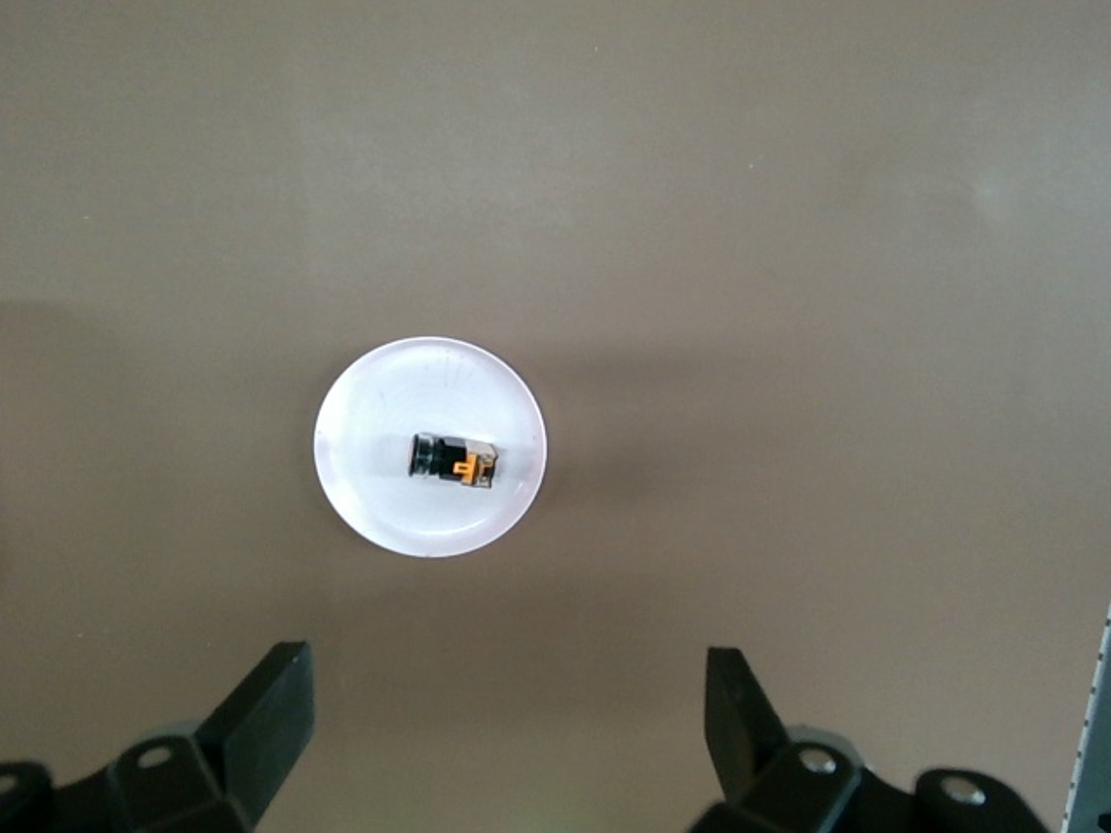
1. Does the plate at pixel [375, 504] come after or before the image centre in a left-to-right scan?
before
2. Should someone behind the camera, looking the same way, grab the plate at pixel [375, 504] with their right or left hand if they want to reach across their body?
right
